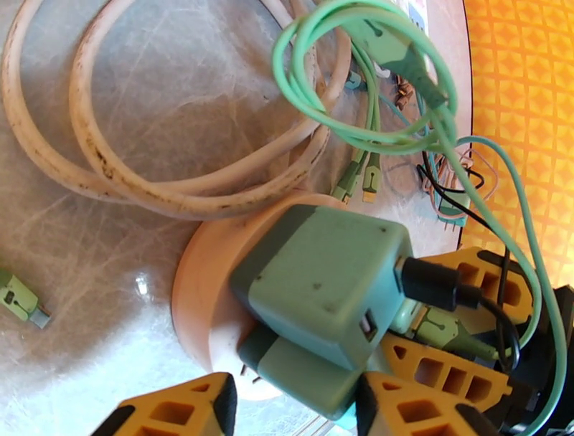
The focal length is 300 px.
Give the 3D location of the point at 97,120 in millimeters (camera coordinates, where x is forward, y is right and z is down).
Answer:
(75, -61, -35)

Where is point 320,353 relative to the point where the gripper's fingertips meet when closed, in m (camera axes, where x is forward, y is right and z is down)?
(-0.006, 0.007, -0.012)

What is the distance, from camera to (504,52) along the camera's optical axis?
44.0cm

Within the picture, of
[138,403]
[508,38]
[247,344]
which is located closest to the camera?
[138,403]

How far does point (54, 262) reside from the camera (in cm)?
7.4

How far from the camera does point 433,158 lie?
285 mm

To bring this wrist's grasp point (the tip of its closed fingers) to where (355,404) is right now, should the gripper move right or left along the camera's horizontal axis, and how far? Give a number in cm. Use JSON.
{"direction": "right", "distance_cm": 1.8}

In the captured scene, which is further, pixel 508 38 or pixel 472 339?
pixel 508 38

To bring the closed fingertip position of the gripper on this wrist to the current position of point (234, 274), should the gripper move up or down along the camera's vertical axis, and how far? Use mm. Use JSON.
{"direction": "up", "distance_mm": 34}

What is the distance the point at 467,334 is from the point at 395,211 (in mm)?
165

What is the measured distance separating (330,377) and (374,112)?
15.8 cm

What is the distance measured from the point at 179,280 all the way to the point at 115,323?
0.105 feet

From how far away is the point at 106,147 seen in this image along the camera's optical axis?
6.7cm

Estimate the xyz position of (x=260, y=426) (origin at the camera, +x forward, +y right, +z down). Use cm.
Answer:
(18.5, -2.2, 14.3)

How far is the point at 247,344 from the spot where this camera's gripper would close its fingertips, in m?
0.023

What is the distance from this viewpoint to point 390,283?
84mm

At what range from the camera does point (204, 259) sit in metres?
0.104

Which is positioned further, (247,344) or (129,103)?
(247,344)

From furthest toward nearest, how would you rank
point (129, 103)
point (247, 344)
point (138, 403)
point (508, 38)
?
point (508, 38)
point (247, 344)
point (129, 103)
point (138, 403)

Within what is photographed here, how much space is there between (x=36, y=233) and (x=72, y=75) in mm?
50

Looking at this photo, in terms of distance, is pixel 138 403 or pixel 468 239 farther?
pixel 468 239

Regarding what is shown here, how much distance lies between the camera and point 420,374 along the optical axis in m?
0.102

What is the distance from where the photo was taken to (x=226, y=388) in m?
0.078

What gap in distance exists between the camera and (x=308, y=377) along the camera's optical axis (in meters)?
0.085

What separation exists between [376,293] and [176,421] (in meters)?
0.069

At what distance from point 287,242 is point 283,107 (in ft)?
0.234

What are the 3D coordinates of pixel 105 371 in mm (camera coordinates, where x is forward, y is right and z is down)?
(94, -75, 57)
